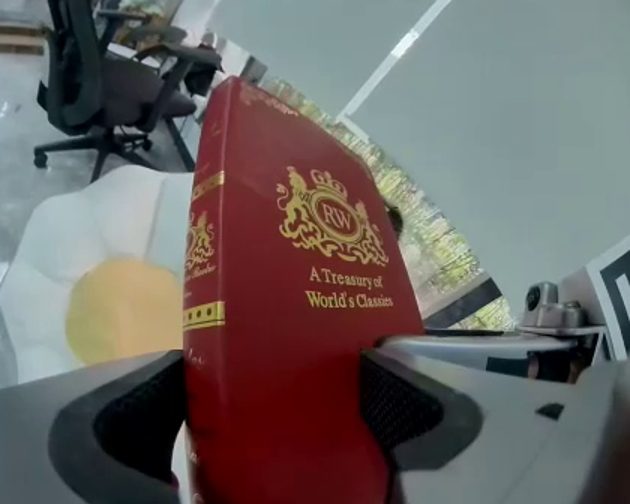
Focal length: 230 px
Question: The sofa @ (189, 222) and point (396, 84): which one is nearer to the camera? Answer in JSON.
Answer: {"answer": null}

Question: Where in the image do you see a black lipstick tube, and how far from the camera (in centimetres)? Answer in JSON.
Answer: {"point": null, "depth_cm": null}

